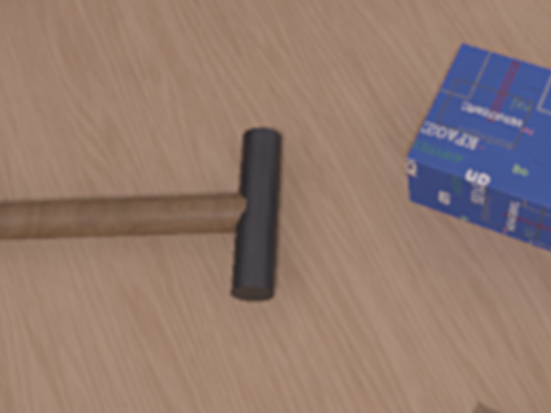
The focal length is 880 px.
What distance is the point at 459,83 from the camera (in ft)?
1.721

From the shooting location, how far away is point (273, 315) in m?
0.538

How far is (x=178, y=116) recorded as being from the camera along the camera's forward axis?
616mm

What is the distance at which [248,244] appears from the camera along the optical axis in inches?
21.00

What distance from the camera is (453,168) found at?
1.638ft

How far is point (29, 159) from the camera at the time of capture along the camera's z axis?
620 millimetres
